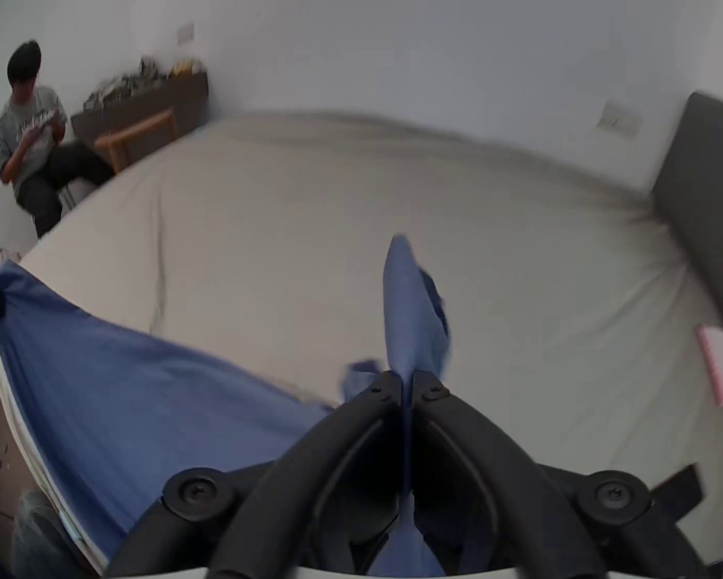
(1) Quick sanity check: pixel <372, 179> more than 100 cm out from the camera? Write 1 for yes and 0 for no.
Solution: 0
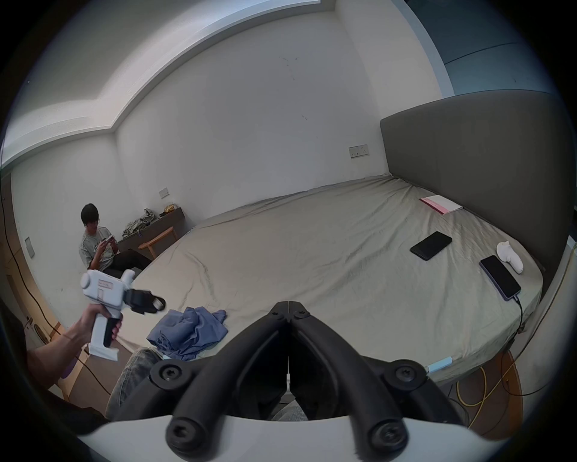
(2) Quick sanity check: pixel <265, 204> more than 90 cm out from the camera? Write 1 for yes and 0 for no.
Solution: 1
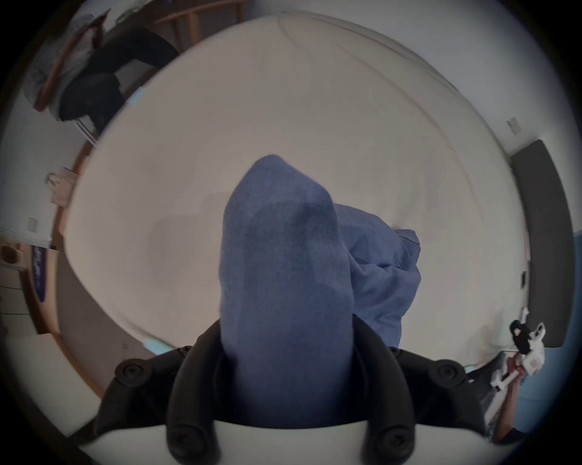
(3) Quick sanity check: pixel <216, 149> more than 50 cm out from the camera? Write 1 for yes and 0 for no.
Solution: 0
